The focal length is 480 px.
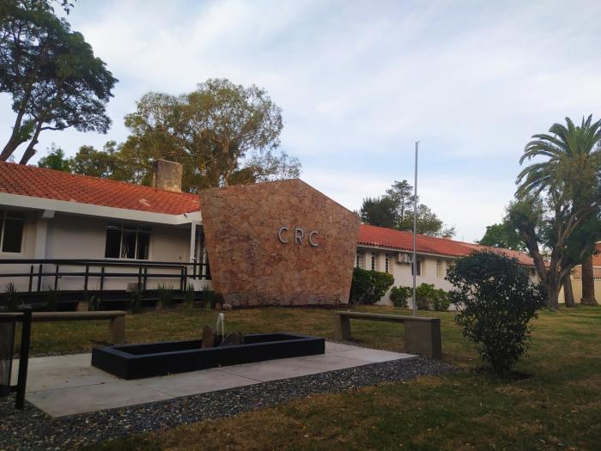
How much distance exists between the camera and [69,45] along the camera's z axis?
26484 mm

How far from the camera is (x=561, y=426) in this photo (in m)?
4.86

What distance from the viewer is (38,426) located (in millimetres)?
4320

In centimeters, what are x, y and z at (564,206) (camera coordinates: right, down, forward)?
(1438, -103, 2594)

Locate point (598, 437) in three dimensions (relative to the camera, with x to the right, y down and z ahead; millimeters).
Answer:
(2864, 2036, 4570)

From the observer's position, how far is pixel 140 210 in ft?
53.1

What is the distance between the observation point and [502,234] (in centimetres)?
2858

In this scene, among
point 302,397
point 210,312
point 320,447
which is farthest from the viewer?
point 210,312

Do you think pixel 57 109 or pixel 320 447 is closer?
pixel 320 447

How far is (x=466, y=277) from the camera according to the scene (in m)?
7.45

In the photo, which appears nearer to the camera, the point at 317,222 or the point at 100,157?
the point at 317,222

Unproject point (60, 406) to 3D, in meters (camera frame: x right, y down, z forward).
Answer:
(-2.46, 1.86, 4.88)

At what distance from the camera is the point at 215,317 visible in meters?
13.2

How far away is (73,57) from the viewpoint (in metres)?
26.2

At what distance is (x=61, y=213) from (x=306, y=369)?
1103cm

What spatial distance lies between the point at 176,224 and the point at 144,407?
1232 centimetres

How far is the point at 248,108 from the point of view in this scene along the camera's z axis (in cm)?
3453

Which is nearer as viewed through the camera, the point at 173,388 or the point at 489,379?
the point at 173,388

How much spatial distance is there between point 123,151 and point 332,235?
66.6 feet

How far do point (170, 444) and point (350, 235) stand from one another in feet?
53.7

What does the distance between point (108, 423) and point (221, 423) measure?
40.8 inches

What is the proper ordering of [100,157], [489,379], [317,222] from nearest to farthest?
[489,379] → [317,222] → [100,157]

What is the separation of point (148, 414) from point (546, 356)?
25.1ft
